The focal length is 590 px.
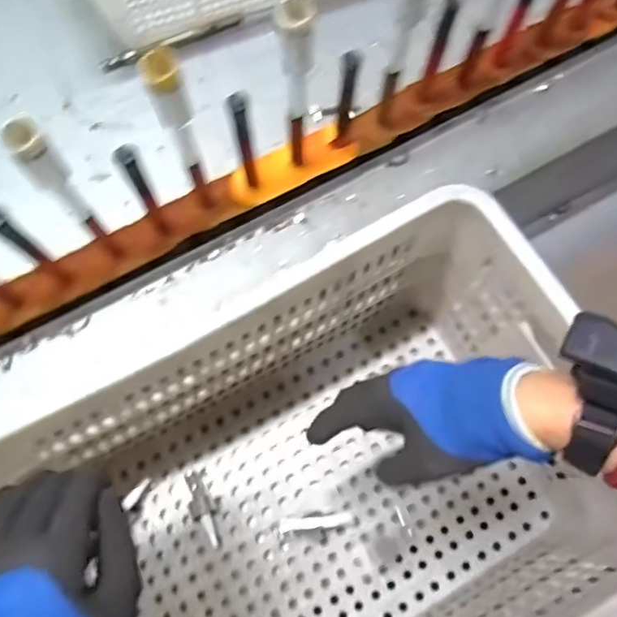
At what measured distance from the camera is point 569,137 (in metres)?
0.688

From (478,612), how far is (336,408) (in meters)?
0.246

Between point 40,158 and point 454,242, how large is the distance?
383 millimetres

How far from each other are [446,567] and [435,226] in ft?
1.290

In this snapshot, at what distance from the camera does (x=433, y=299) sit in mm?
756

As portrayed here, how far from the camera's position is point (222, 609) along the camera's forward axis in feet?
2.187

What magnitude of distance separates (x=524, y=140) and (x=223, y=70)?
1.159 ft

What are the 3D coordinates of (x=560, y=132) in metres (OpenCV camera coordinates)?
(0.295, -0.206, 0.685)

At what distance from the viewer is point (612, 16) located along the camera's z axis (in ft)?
2.311

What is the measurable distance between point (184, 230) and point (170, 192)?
0.393ft

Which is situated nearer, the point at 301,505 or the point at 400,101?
the point at 400,101

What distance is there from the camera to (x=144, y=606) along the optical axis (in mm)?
667

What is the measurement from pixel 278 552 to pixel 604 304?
641mm

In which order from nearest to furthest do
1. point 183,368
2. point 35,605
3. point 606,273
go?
point 35,605 < point 183,368 < point 606,273

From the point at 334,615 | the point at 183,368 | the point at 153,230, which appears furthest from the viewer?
the point at 334,615

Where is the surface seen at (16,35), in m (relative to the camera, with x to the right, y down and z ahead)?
(-0.350, -0.328, 0.711)

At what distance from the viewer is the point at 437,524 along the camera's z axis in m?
0.689

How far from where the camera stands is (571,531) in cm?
62.5

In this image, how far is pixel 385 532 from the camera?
685 millimetres

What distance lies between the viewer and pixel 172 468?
71.9 centimetres

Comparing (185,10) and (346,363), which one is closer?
(185,10)

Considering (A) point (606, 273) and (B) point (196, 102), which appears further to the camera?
(A) point (606, 273)

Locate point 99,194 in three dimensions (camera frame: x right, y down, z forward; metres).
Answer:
(-0.224, -0.122, 0.635)
